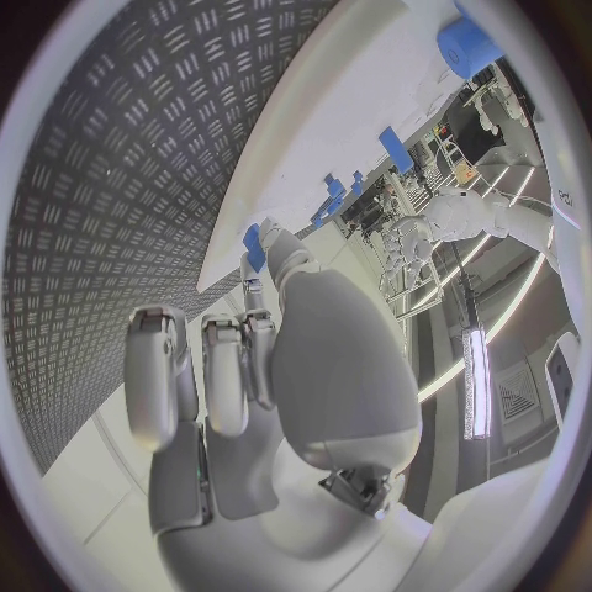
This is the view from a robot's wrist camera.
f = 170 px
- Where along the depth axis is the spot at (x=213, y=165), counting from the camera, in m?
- 0.062 meters
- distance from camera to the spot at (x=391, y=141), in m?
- 0.109 meters
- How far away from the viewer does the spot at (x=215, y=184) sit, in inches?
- 2.8 inches
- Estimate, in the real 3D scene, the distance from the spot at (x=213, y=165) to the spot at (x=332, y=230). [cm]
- 136.2 centimeters
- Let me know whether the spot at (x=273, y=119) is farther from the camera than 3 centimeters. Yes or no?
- Yes
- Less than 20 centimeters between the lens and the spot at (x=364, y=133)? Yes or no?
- Yes
